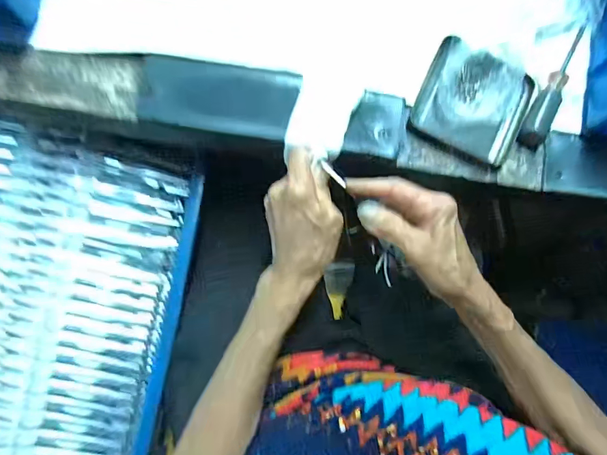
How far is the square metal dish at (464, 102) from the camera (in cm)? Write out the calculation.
Opposite edges: (424, 78), (520, 126)
Physical size across the view ≈ 9.7 cm
Size in the image = √((520 - 424)² + (126 - 78)²) = 107 px
Focal length ≈ 390 px
Depth = focal length × physical size / size in the image = 390 × 9.7 / 107 = 35.4 cm
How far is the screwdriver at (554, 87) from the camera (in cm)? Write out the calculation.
Opposite edges: (582, 24), (526, 148)
Physical size across the view ≈ 12.5 cm
Size in the image = √((582 - 526)² + (148 - 24)²) = 136 px
Depth = focal length × physical size / size in the image = 390 × 12.5 / 136 = 35.8 cm
